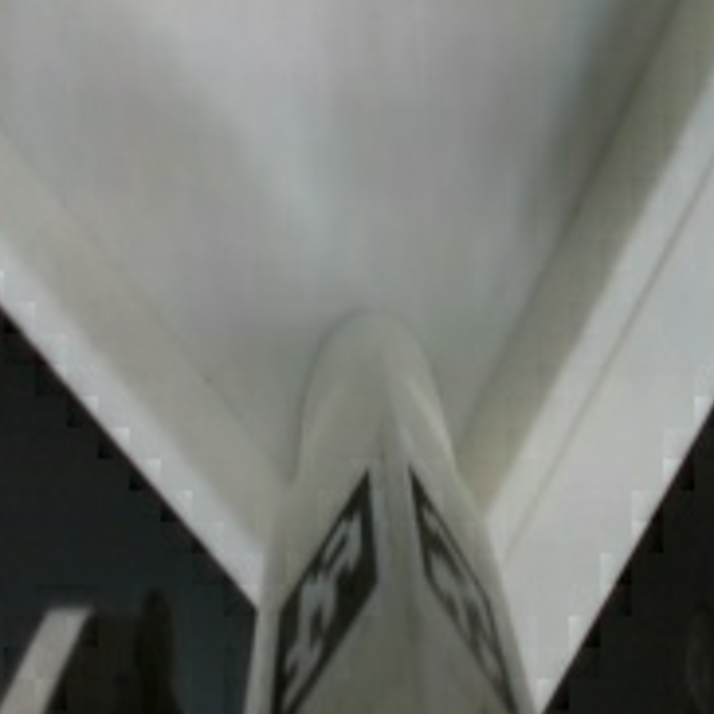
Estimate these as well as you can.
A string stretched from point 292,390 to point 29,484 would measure 6.5 centimeters.
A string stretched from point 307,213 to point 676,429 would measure 8.3 centimeters.
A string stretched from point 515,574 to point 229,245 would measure 7.6 centimeters.
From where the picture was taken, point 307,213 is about 14.2 centimeters away.
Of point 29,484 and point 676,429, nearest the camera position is point 676,429.
